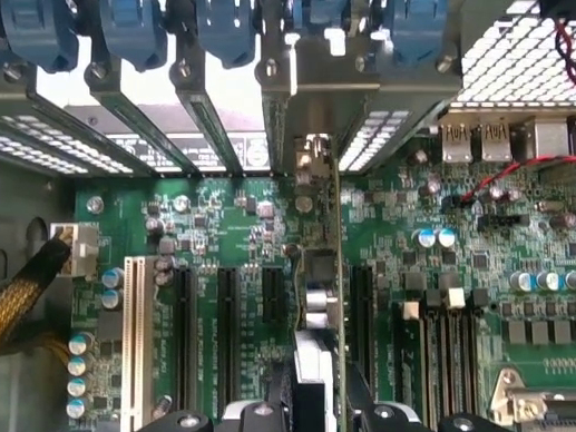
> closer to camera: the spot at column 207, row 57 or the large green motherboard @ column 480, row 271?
spot at column 207, row 57
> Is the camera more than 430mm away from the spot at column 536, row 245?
No
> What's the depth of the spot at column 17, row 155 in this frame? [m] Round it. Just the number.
0.16
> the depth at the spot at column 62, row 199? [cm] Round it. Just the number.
21
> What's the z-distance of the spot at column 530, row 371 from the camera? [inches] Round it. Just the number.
8
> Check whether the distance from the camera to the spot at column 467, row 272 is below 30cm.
Yes
